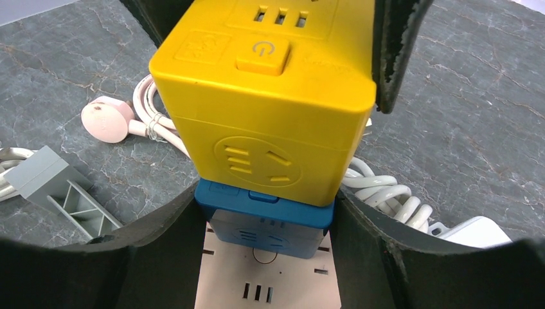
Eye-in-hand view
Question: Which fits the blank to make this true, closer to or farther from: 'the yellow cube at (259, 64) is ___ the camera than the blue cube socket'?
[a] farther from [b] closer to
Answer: [b] closer to

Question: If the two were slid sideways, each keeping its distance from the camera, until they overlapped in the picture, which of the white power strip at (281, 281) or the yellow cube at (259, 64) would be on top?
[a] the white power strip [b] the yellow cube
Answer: [b] the yellow cube

